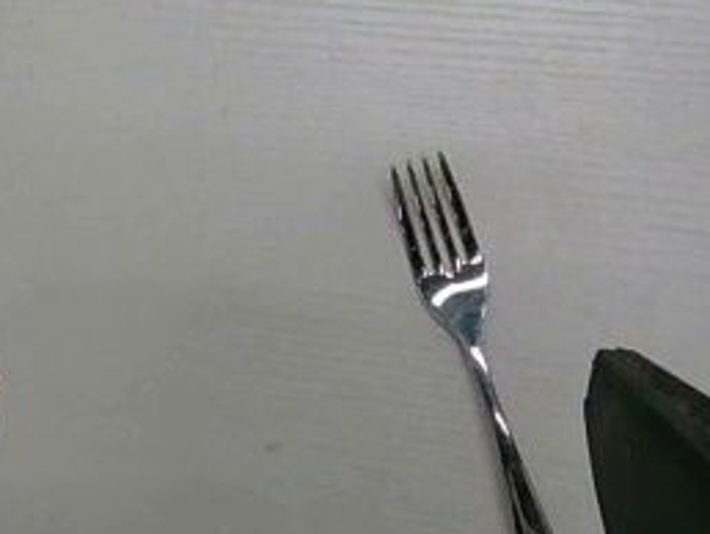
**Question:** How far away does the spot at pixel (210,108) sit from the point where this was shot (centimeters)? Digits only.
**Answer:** 35.6

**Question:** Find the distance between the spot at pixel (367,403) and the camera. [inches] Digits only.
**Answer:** 14.1

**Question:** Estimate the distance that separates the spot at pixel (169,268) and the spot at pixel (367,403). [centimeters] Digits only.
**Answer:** 7.9

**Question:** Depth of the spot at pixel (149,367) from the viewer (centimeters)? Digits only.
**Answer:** 36.0

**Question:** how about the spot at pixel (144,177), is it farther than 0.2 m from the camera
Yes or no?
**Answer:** yes

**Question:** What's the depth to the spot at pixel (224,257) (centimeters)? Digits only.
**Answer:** 35.8

